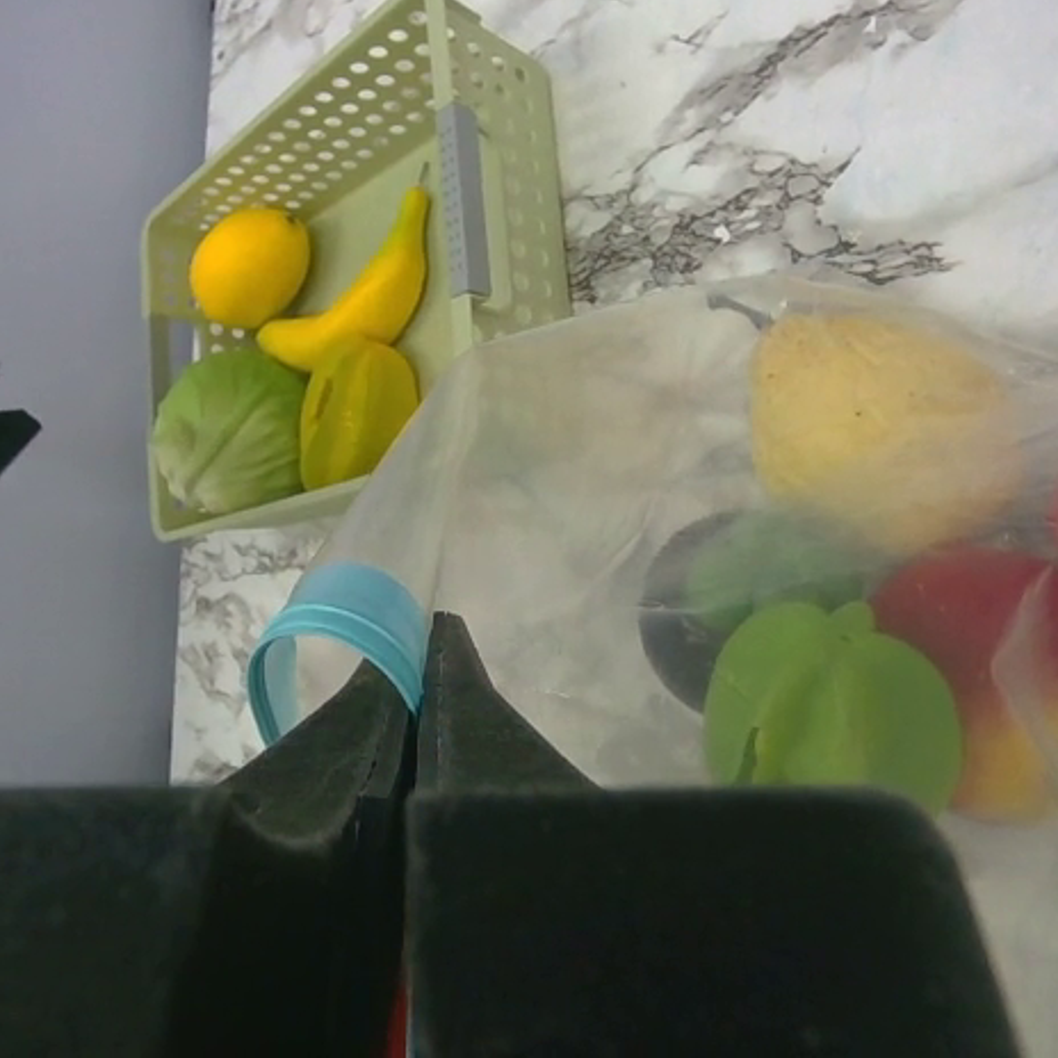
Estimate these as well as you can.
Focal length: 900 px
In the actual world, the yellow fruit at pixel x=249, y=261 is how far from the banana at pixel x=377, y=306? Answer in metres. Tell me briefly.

Roughly 0.115 metres in a straight line.

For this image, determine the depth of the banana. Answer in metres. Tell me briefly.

Depth: 0.477 metres.

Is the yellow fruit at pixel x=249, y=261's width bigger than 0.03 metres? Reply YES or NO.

YES

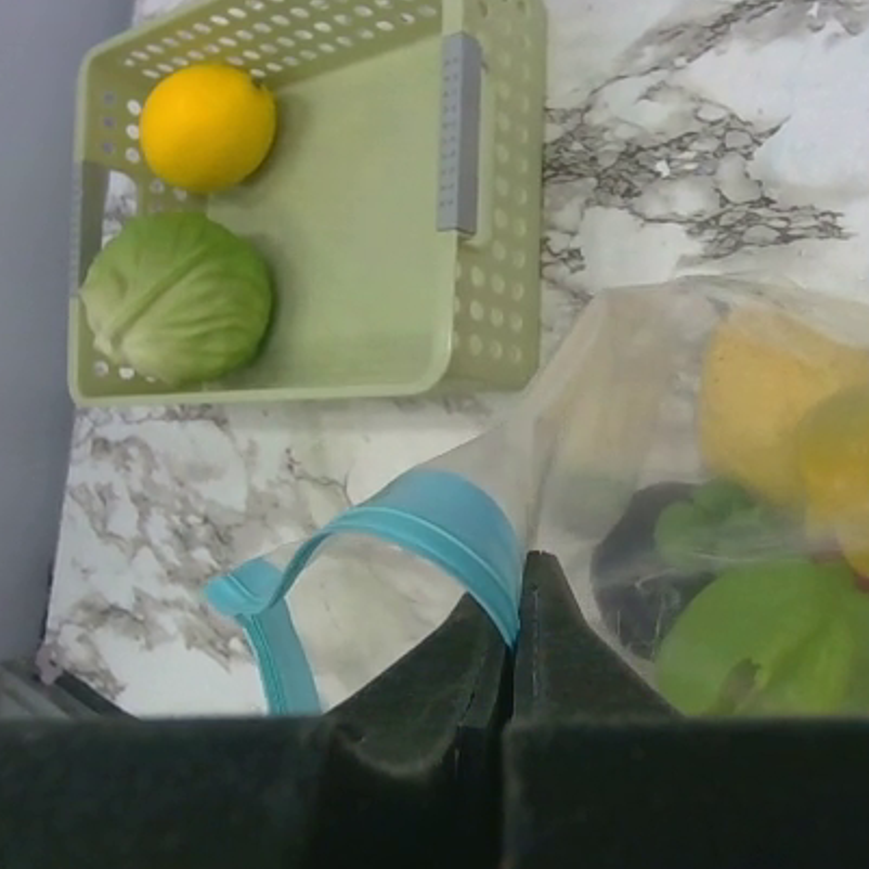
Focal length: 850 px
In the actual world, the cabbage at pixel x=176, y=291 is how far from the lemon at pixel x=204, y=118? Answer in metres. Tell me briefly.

Roughly 0.100 metres in a straight line.

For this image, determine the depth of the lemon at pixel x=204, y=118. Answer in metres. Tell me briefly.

Depth: 0.467 metres.

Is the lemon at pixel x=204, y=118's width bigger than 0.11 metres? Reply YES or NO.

NO

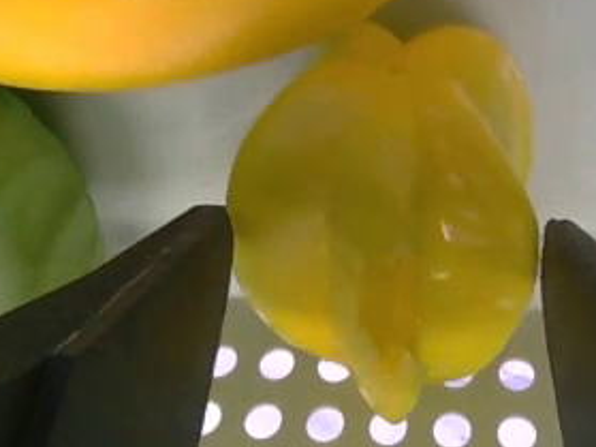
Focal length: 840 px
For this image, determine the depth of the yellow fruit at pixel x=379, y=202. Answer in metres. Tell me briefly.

Depth: 0.129 metres.

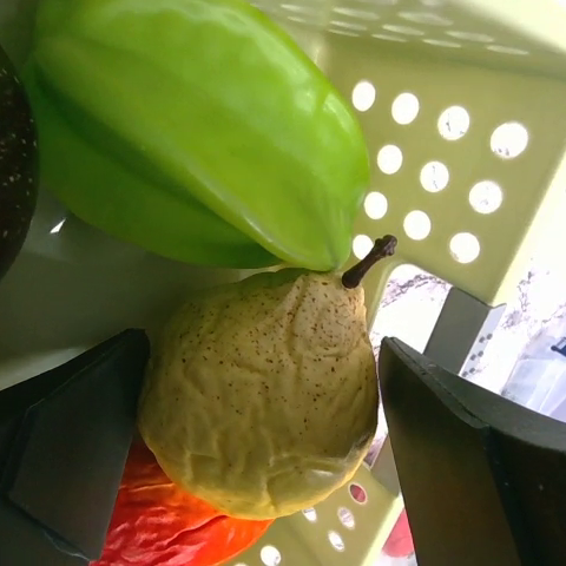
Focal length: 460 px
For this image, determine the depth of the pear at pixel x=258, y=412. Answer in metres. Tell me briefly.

Depth: 0.106 metres.

